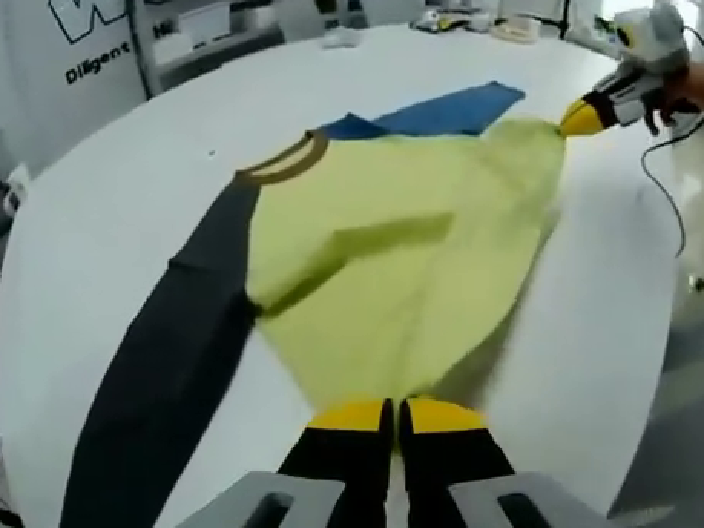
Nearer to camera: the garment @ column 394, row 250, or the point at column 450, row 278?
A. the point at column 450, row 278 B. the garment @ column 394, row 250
A.
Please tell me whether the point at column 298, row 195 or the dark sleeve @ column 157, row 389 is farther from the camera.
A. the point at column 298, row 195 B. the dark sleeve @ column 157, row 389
A.
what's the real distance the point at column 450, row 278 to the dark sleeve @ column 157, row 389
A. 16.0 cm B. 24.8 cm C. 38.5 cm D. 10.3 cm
B.
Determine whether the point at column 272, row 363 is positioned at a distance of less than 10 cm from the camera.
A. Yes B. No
B.
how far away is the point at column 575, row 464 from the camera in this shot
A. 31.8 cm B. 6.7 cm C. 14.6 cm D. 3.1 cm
C.
